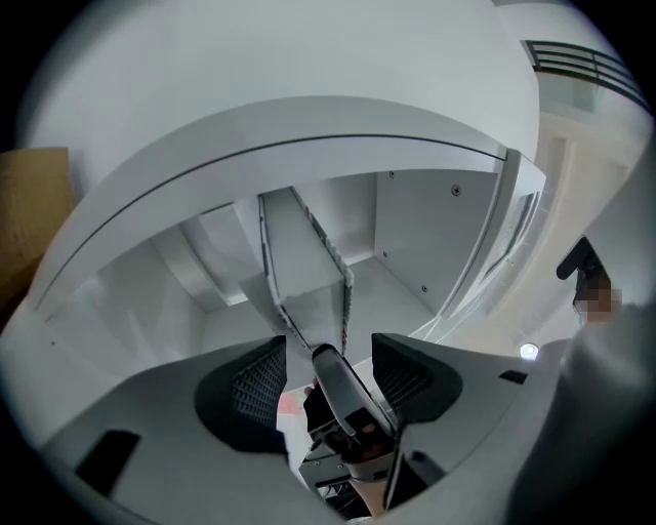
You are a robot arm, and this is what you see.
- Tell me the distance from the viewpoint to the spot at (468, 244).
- 17.1 centimetres.
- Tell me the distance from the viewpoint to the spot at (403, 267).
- 33.5 centimetres.
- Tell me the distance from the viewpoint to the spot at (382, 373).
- 7.7 centimetres.
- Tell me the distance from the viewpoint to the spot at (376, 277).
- 37.5 centimetres.
